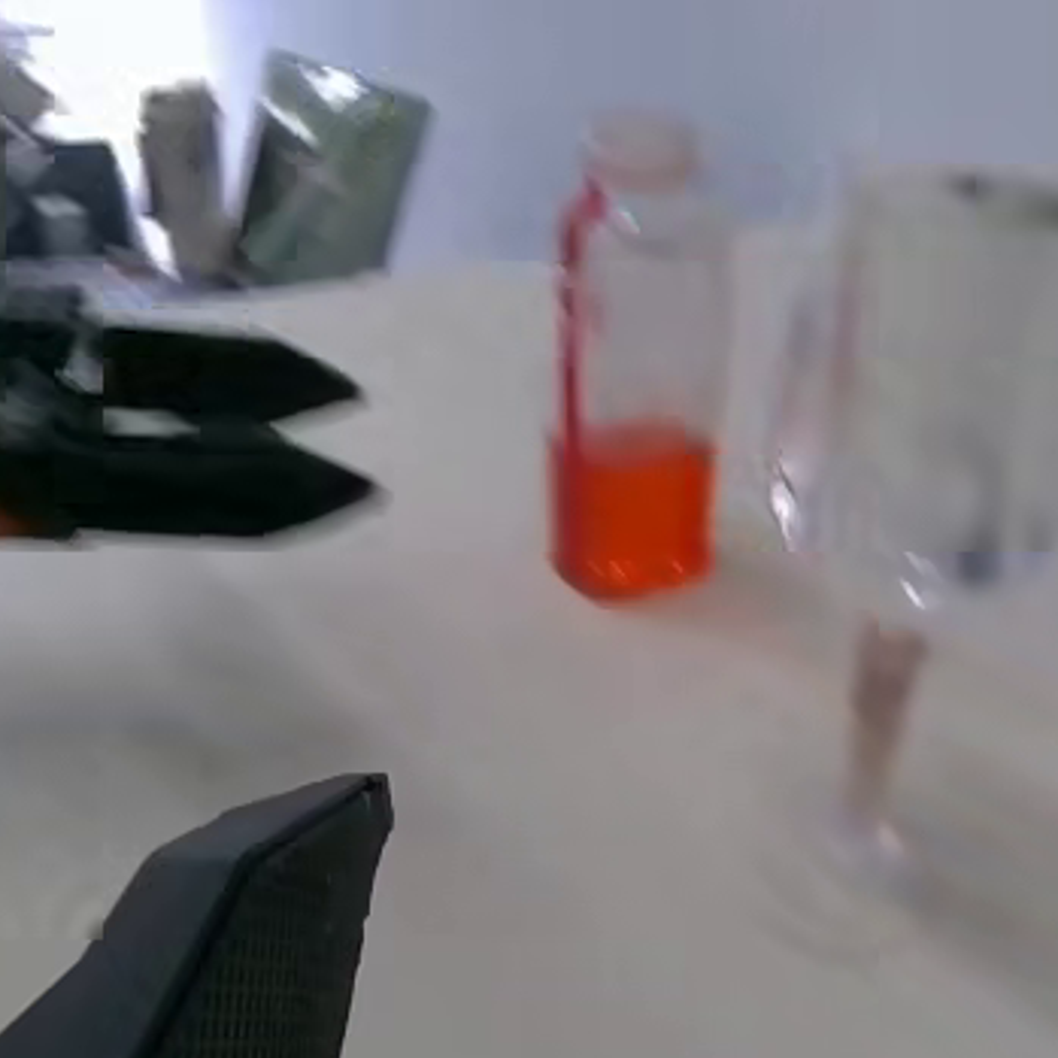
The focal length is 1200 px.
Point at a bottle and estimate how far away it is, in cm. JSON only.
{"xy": [641, 319], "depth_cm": 37.6}
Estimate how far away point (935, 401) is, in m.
0.229
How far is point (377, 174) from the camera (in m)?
1.045
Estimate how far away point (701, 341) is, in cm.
39.8
